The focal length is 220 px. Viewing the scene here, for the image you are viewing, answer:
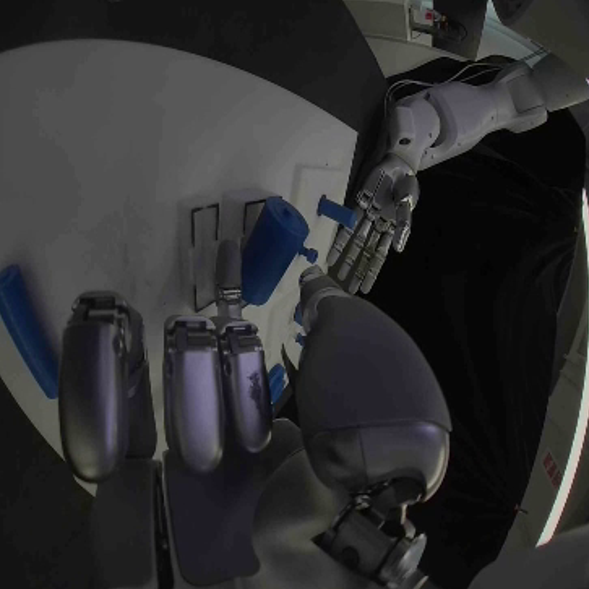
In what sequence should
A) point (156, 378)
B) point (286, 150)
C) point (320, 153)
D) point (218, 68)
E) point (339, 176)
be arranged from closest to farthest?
point (218, 68)
point (156, 378)
point (286, 150)
point (320, 153)
point (339, 176)

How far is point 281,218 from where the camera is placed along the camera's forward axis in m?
0.137

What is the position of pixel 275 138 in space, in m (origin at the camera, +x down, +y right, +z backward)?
(-0.093, -0.013, -0.147)

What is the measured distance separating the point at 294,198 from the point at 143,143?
0.141 metres

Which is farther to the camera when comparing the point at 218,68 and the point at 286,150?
the point at 286,150

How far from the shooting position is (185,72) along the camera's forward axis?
0.249ft

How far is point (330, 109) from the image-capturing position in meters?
0.197

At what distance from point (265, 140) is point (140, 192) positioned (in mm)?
92

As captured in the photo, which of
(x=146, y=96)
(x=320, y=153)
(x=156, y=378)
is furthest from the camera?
(x=320, y=153)

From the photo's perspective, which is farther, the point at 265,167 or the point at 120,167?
the point at 265,167

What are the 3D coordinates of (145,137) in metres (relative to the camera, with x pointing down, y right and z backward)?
(-0.058, -0.066, -0.074)

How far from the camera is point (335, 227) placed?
321 mm

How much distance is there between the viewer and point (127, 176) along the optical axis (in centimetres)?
7.3

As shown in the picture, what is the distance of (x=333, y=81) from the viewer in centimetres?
18.6

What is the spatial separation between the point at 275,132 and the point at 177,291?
11.3 cm

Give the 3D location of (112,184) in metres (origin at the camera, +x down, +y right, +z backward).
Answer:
(-0.039, -0.078, -0.069)

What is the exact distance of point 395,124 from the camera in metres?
0.282

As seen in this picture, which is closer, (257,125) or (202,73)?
(202,73)

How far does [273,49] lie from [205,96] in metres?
0.065

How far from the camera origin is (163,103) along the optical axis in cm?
7.4

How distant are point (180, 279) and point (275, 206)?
0.233ft

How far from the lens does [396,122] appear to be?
0.916 ft

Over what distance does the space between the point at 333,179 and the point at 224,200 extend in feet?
0.562
